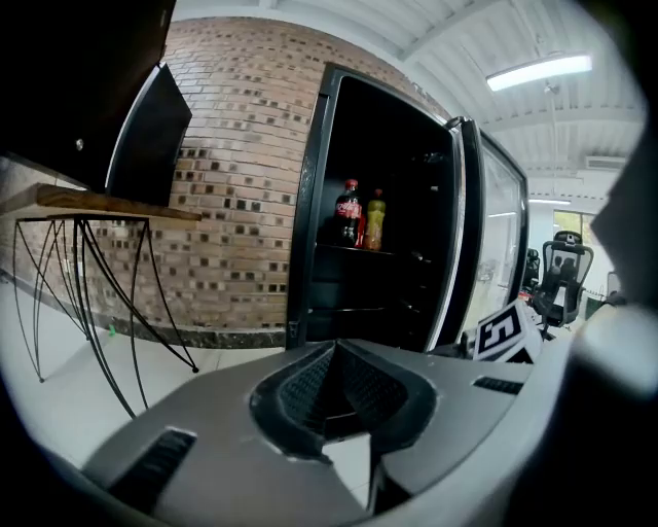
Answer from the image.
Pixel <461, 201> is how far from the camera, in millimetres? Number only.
304

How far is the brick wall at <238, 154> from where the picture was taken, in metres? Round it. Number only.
0.63

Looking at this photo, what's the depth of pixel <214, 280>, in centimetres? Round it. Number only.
70

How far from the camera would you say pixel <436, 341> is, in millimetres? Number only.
349

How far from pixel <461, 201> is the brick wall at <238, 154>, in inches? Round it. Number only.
37

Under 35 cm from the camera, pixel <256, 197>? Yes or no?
no

